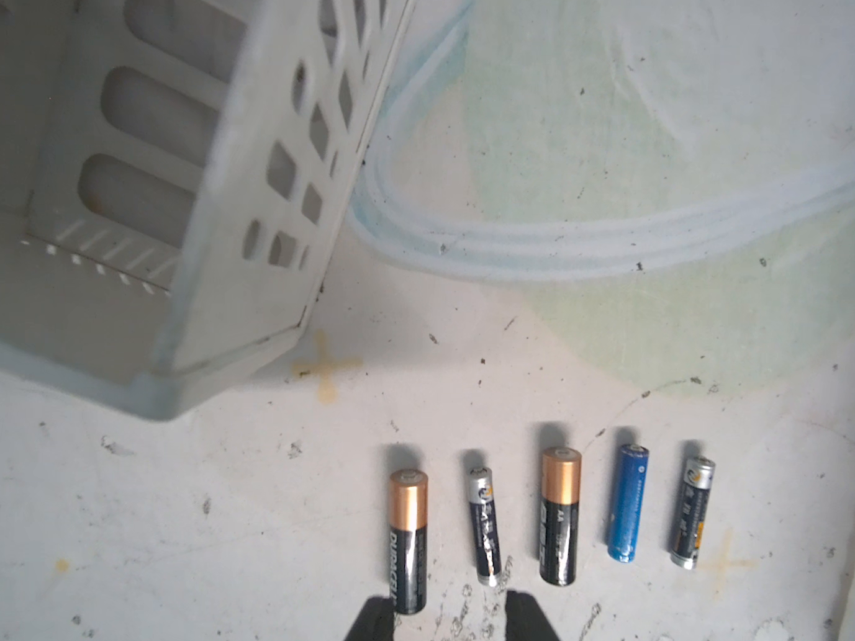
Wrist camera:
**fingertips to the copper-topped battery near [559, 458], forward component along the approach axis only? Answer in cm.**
Around 5.7 centimeters forward.

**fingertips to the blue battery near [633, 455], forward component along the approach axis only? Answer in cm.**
Around 6.1 centimeters forward.

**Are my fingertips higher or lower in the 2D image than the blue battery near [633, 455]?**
In the 2D image, the fingertips appear lower than the blue battery near [633, 455].

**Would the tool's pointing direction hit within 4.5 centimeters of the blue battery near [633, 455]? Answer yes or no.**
No.

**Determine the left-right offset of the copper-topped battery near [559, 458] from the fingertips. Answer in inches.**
1.5 inches to the right to line up with the copper-topped battery near [559, 458].

